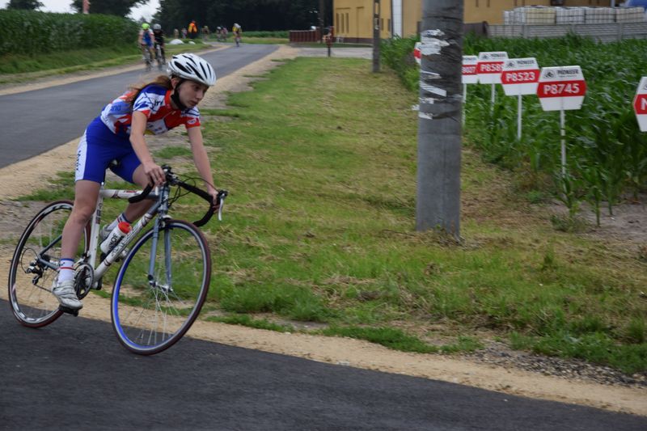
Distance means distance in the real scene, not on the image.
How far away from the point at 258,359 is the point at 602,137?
9080mm

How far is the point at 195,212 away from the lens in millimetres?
10750

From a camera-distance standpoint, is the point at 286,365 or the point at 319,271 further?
the point at 319,271

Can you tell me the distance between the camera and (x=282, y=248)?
30.3ft

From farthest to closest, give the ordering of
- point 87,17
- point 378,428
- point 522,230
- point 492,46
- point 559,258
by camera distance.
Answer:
1. point 87,17
2. point 492,46
3. point 522,230
4. point 559,258
5. point 378,428

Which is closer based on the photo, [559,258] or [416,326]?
[416,326]

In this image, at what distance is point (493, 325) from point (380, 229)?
3.38 m

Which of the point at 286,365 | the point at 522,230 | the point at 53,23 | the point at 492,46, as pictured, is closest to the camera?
the point at 286,365

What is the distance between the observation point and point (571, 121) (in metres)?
15.3

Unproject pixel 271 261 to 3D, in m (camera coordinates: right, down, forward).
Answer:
(-0.48, 0.42, 8.73)

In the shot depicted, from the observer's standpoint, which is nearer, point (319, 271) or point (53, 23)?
point (319, 271)

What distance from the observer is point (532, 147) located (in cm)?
1491

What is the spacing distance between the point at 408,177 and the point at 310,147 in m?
2.82

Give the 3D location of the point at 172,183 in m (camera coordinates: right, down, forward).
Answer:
(-0.91, -0.19, 5.72)

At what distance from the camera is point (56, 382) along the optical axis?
535cm

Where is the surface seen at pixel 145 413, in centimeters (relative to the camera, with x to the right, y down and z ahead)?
(-92, 103, 491)

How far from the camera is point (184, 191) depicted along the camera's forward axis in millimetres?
11867

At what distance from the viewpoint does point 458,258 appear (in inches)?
356

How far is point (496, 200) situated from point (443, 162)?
160 inches

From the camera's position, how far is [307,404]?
5.14 meters

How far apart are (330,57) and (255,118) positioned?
1466 inches

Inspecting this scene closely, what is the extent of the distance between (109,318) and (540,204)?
324 inches

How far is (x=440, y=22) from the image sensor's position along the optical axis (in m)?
9.85
